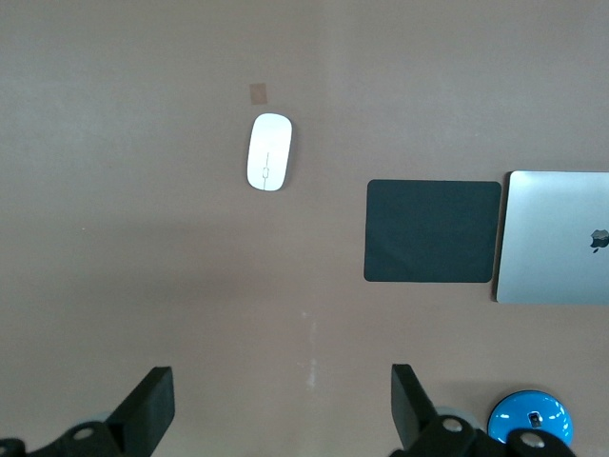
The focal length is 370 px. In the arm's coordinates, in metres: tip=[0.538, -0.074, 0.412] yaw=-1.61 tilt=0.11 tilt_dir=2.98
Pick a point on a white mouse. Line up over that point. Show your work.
White mouse: pixel (271, 132)
Where the gripper would land: (304, 219)
Offset right in the picture: about -0.044 m
Offset up in the picture: about 0.131 m
Picture right, in the arm's axes = (cos(yaw), sin(yaw)) = (cos(-1.61), sin(-1.61)) = (-0.039, -0.999)
Picture up, in the arm's axes = (-sin(yaw), cos(yaw)) = (0.999, -0.039)
Move = offset right * picture right + offset up * picture up = -0.044 * (-0.039, -0.999) + 0.131 * (0.999, -0.039) = (0.133, 0.039) m
Target = tip + move = (0.538, -0.074) + (0.133, 0.039) = (0.671, -0.035) m
Length of the move = sqrt(0.133^2 + 0.039^2) = 0.139 m
Lined up already (within 0.02 m)? 0.139 >= 0.02, so no
